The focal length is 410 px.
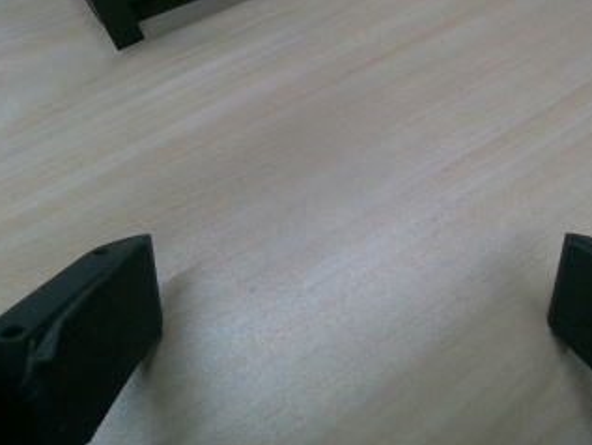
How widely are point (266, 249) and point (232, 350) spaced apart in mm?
27

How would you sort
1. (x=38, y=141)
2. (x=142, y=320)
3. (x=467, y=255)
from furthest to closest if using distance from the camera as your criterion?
1. (x=38, y=141)
2. (x=467, y=255)
3. (x=142, y=320)

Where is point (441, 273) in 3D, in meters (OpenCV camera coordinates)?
(0.038, 0.013, 0.103)

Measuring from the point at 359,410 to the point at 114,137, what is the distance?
10.6 cm

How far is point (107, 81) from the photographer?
14.0 cm

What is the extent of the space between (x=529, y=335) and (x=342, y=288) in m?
0.046

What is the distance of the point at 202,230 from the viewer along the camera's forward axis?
113mm

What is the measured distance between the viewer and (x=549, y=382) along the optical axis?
0.090 meters

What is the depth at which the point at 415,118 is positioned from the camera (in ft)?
0.415

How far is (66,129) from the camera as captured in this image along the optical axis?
0.131 meters

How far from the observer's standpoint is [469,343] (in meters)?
0.095

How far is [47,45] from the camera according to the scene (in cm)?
14.8

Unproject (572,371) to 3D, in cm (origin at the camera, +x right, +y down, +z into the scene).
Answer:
(6.4, 3.4, 9.0)

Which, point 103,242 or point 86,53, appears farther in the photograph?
point 86,53

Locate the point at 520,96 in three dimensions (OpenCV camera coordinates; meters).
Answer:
(0.073, -0.041, 0.128)

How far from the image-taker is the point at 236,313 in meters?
0.102

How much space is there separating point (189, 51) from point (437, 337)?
0.123 metres

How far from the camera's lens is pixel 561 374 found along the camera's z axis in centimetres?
9.0

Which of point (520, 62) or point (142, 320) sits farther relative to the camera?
point (520, 62)

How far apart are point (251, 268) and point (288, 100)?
0.058 meters

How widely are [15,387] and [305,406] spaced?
5.7 cm

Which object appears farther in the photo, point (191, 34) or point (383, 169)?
point (191, 34)

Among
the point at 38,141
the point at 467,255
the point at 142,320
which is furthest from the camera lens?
the point at 38,141
